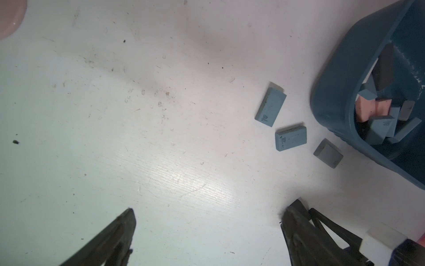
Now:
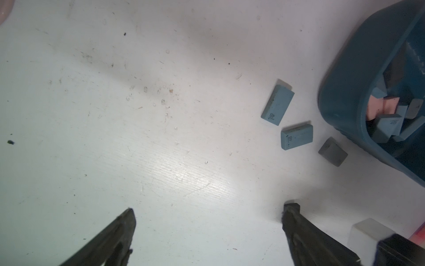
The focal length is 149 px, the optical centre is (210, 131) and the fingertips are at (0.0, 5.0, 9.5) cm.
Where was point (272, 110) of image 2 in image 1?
[265, 112]
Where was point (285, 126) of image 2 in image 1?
[279, 127]
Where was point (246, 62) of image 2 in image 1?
[239, 66]
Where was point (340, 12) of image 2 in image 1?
[328, 19]
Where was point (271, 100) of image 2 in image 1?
[264, 102]
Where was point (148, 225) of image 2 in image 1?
[145, 226]
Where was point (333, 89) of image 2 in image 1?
[323, 91]
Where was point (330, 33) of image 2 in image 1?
[320, 38]
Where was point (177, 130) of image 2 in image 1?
[174, 131]
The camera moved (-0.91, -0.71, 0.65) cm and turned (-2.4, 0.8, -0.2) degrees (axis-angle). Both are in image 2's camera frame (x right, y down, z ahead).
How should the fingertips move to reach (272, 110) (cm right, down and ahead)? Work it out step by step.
In image 1: (265, 112)
Lens distortion: small
With the camera's turn undone = (265, 112) rotated by (2.4, -0.8, 0.2) degrees = (263, 106)
Shift in x = 263 - 272 = -9 px, too small to triangulate
Estimated depth: about 19.1 cm
Right of the camera: about 8.0 cm
Down from the camera: about -2.5 cm
From the fingertips = (right, down, depth) - fingertips = (8.0, -2.5, 19.1) - (0.0, 5.0, 9.5) = (8.0, -7.5, 9.6) cm
If I closed now, would that point be between the fingertips? no
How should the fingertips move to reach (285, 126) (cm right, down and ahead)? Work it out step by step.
In image 1: (279, 127)
Lens distortion: small
With the camera's turn undone = (279, 127) rotated by (2.4, -0.8, 0.2) degrees = (277, 121)
Shift in x = 277 - 285 = -8 px, too small to triangulate
Estimated depth: about 21.2 cm
Right of the camera = (x - centre x) * depth / focal length = (285 - 210) * 21.2 / 149 = 10.7 cm
Down from the camera = (y - centre y) * depth / focal length = (126 - 131) * 21.2 / 149 = -0.7 cm
From the fingertips = (right, down, depth) - fingertips = (10.7, -0.7, 21.2) - (0.0, 5.0, 9.5) = (10.7, -5.7, 11.7) cm
If I closed now, would that point be between the fingertips? no
